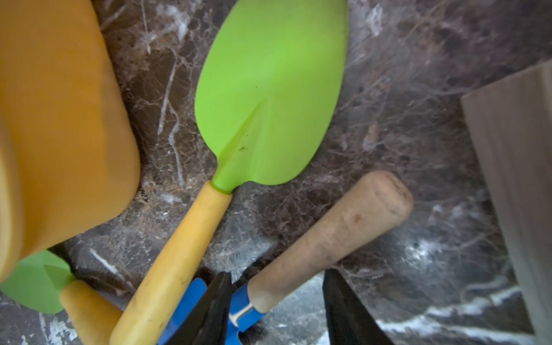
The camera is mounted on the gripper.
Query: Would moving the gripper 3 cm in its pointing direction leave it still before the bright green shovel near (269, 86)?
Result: Yes.
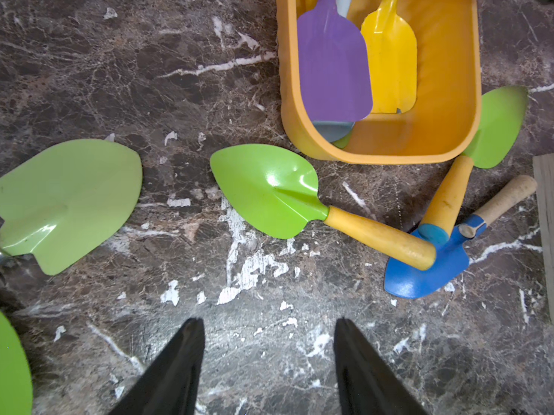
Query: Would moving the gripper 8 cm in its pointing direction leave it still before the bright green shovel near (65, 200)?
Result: Yes.
